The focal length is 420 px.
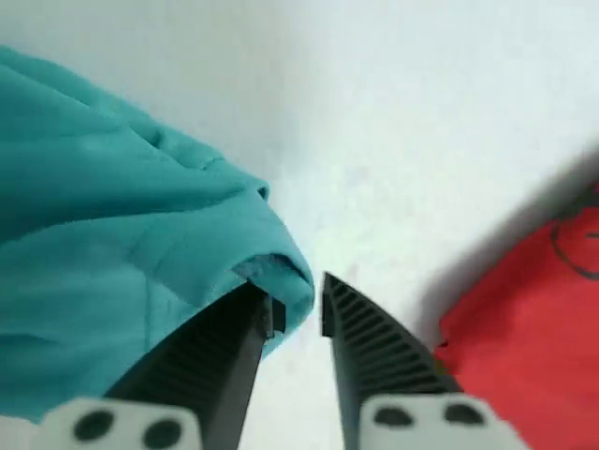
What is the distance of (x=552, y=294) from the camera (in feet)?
0.50

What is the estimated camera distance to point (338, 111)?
0.489ft

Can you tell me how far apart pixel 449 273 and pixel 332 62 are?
9.4 cm

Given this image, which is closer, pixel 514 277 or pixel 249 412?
pixel 514 277

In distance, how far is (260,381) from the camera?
0.628ft

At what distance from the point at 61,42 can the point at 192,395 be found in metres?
0.13

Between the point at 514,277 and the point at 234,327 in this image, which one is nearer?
the point at 234,327

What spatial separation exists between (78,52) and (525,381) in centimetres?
20.1

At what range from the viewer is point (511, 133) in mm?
152

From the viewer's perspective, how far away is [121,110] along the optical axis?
5.63 inches

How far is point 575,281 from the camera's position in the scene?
0.15 meters

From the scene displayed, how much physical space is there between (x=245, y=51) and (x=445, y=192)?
0.09 m

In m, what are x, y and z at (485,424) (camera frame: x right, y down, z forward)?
(0.030, 0.034, 0.072)

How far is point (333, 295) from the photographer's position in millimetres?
121

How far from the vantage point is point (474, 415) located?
0.242 ft

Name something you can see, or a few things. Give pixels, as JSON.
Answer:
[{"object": "teal cloth shirt", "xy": [102, 235]}]

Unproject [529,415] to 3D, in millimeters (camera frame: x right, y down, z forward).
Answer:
(90, 78, 173)

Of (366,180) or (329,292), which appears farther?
(366,180)
